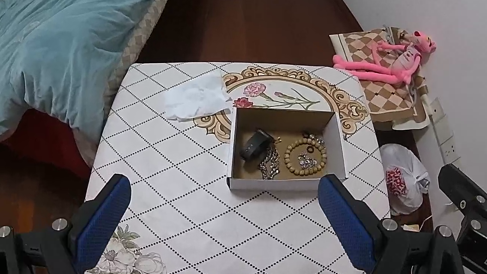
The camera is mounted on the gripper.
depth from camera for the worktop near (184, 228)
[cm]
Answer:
32.6
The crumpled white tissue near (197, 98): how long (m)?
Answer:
0.129
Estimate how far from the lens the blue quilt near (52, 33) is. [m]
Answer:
0.384
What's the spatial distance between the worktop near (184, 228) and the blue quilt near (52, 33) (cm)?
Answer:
47.6
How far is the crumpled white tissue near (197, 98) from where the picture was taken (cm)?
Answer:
45.9
